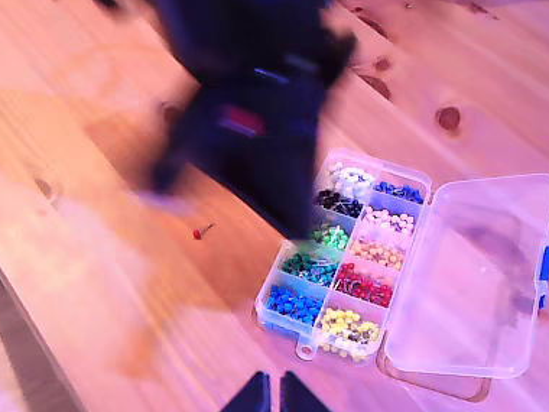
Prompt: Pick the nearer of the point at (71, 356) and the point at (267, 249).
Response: point at (71, 356)

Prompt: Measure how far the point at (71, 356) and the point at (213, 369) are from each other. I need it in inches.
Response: 2.7

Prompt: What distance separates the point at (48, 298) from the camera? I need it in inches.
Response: 13.2

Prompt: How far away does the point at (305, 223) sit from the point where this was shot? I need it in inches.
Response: 10.7

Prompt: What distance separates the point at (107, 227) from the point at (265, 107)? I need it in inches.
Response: 7.2

